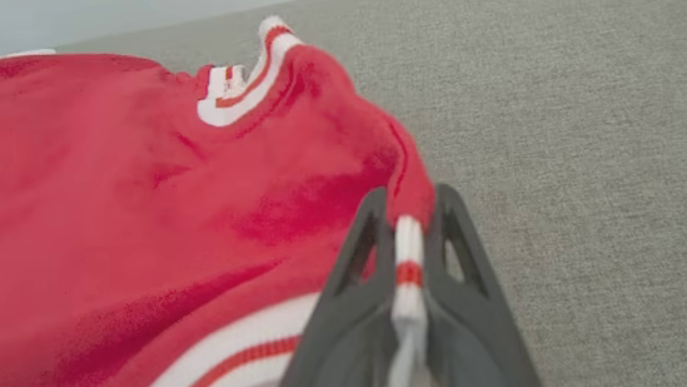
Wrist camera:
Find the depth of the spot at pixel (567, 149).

217 millimetres

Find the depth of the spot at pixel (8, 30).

604 millimetres

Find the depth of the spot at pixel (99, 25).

590 millimetres

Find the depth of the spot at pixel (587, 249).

184 millimetres

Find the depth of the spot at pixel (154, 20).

583 millimetres

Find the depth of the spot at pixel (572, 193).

202 millimetres

